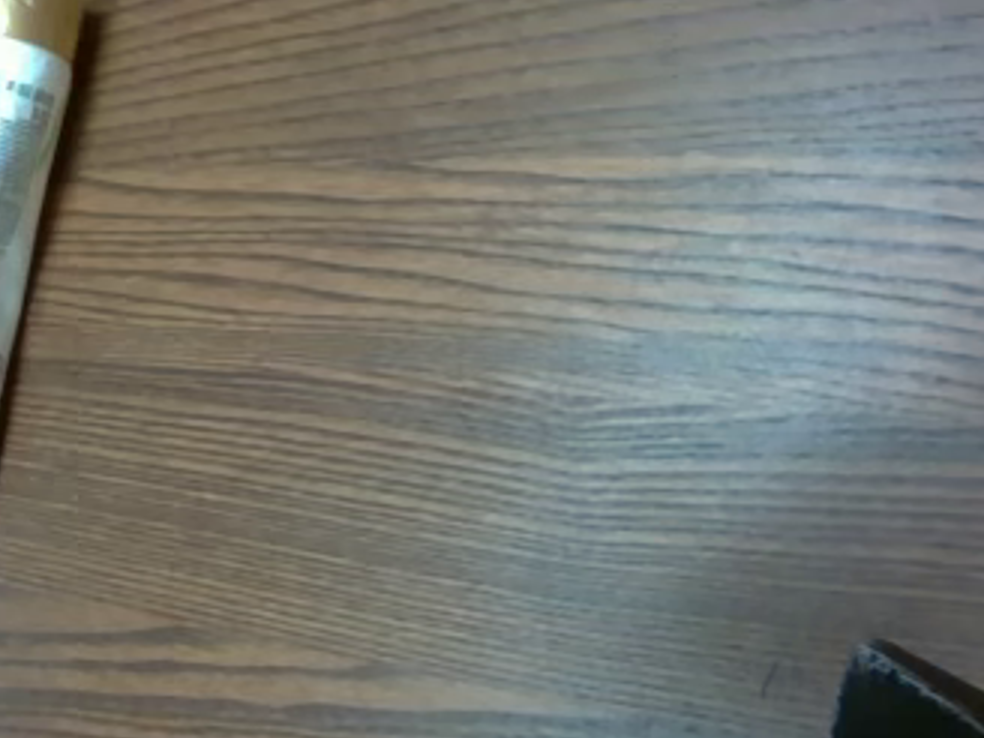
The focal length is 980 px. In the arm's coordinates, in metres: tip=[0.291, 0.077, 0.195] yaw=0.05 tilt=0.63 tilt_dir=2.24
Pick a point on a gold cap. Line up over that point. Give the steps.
Gold cap: pixel (16, 4)
Spot straight below the gripper: (635, 500)
Error right in the image ≈ -0.204 m
Error up in the image ≈ 0.167 m
Image right, in the arm's axes = (cos(yaw), sin(yaw)) = (cos(0.05), sin(0.05)) = (0.999, 0.050)
Image up, in the arm's axes = (-sin(yaw), cos(yaw)) = (-0.050, 0.999)
Move = error right · image right + error up · image up = -0.204 · (0.999, 0.050) + 0.167 · (-0.050, 0.999) = (-0.212, 0.157) m
Goal = tip + move = (0.291, 0.077) + (-0.212, 0.157) = (0.079, 0.234) m
Distance to move = √((-0.212)² + 0.157²) = 0.264 m
Lined up before the move (within 0.02 m)? 0.264 ≥ 0.02, so no
